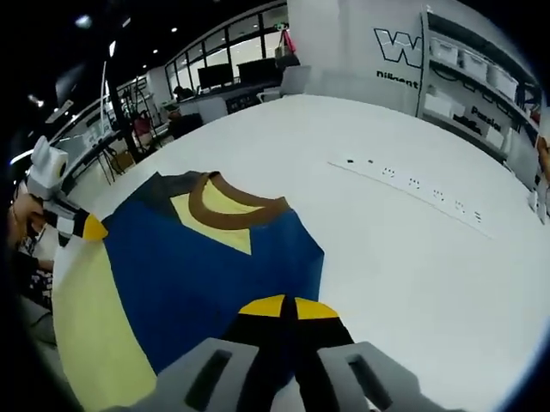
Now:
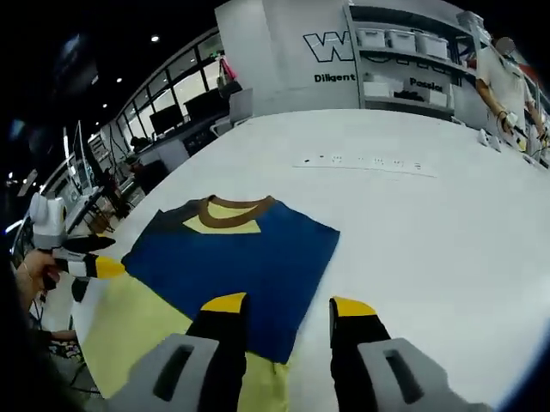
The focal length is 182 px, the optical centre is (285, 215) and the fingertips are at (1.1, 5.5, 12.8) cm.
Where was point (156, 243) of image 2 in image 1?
[137, 214]
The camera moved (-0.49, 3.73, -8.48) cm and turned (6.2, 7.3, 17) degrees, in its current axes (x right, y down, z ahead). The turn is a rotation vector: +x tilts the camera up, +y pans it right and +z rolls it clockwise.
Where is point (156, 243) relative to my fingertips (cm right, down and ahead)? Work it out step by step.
Same point in image 1: (137, 214)
Lens distortion: too large to triangulate
Estimated depth ~ 25.3 cm
Right of the camera ~ -22.1 cm
Down from the camera ~ 4.9 cm
From the fingertips = (right, down, depth) - fingertips = (-22.1, 4.9, 25.3) - (1.1, 5.5, 12.8) = (-23.2, -0.6, 12.5) cm
If I closed now, would that point be between the fingertips? no
